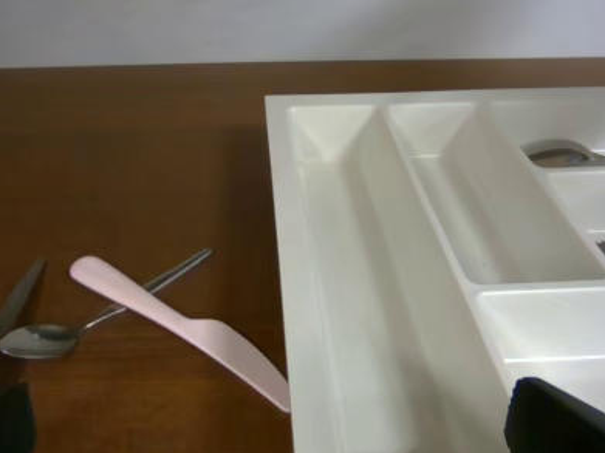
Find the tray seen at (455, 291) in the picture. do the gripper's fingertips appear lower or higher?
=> lower
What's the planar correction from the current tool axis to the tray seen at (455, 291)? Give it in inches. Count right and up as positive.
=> [3.7, -2.8]
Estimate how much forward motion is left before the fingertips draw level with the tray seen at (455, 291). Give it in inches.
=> 5.9
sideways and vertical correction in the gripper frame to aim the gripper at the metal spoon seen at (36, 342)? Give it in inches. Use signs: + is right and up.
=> [-5.2, -4.2]
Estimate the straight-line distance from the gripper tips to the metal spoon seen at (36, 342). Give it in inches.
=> 8.9
